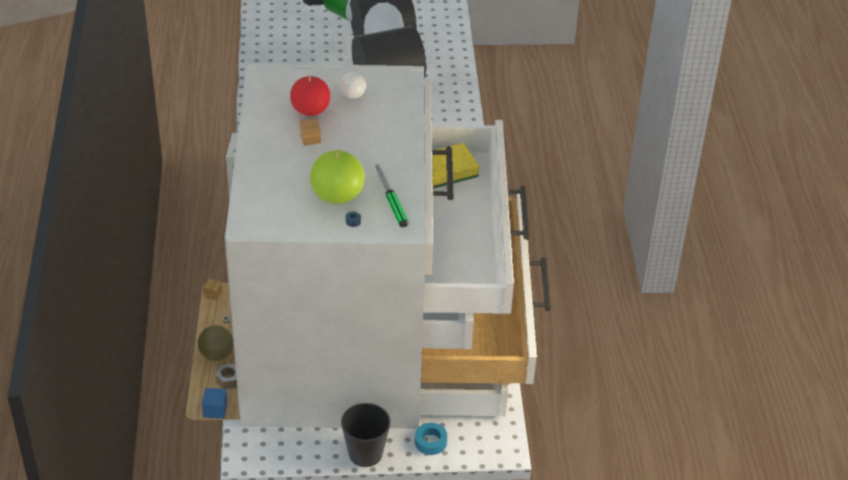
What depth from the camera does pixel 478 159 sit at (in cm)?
272.7

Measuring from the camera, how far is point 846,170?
14.861ft

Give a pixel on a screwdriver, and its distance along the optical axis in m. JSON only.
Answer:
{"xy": [393, 201], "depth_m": 2.375}

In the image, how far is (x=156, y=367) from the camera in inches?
153.76

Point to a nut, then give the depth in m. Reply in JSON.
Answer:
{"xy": [225, 372], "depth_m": 2.692}

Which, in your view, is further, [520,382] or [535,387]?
[535,387]

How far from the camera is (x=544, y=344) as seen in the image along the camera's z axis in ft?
13.118

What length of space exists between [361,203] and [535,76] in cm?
250.2

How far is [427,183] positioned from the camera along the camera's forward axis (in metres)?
2.451

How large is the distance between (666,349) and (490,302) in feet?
5.402

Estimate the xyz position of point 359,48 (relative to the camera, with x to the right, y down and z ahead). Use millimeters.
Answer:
(-116, -345, 2807)

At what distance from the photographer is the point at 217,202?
4.356 metres

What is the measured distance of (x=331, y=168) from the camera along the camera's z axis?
2338mm

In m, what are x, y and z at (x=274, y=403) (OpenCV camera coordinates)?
(-0.247, 0.271, 2.578)

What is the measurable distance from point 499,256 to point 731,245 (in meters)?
1.953

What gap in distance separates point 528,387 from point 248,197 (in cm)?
164.6

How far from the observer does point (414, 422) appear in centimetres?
261.4

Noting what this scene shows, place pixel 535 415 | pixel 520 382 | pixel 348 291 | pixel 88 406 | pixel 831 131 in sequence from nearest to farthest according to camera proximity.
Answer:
pixel 348 291, pixel 520 382, pixel 88 406, pixel 535 415, pixel 831 131
